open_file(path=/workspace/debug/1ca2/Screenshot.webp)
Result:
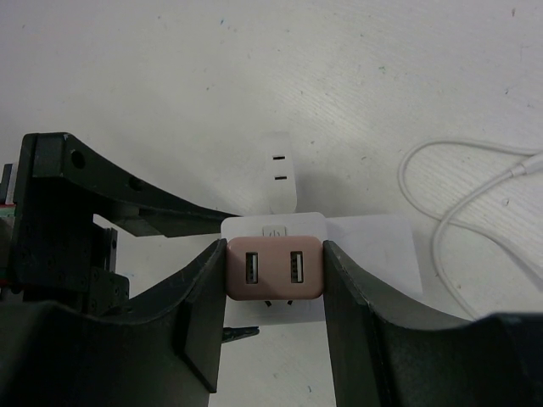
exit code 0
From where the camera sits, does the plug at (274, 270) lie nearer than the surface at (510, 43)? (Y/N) Y
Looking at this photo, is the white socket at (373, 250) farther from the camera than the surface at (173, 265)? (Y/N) N
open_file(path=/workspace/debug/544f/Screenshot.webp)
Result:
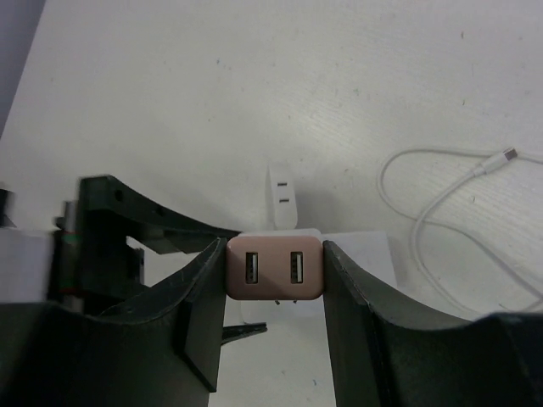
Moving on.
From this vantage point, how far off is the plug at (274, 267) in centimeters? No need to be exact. 13
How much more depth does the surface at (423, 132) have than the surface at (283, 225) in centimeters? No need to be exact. 4
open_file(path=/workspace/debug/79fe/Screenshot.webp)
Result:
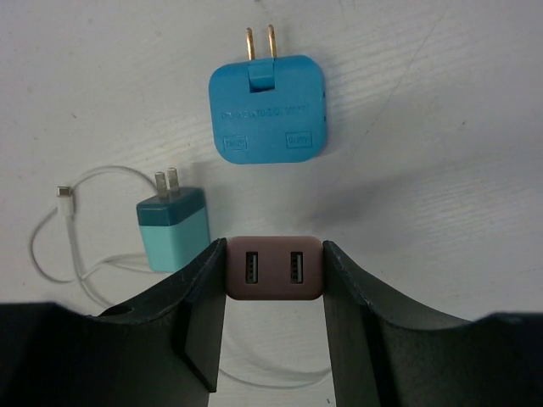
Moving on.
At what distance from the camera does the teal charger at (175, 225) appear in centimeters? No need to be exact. 19
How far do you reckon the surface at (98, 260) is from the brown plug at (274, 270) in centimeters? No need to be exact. 20
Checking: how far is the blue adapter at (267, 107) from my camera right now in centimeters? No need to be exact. 18
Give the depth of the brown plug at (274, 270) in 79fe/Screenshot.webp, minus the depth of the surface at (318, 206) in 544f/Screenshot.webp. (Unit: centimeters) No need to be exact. -17
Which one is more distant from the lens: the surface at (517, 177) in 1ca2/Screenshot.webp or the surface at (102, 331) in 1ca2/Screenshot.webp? surface at (517, 177) in 1ca2/Screenshot.webp
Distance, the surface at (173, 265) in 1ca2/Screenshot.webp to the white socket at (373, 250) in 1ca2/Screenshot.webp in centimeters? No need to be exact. 21
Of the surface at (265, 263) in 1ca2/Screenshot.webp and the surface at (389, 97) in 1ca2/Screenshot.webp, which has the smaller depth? surface at (265, 263) in 1ca2/Screenshot.webp
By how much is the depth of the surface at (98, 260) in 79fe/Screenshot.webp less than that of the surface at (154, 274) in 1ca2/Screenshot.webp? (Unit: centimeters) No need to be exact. 7
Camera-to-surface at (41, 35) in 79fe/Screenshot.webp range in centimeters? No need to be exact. 23
